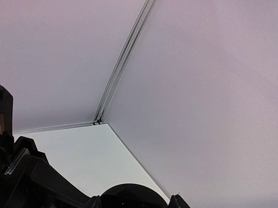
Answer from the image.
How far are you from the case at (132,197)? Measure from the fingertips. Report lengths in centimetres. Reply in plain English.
The case at (132,197) lies roughly 0.5 centimetres from the fingertips.

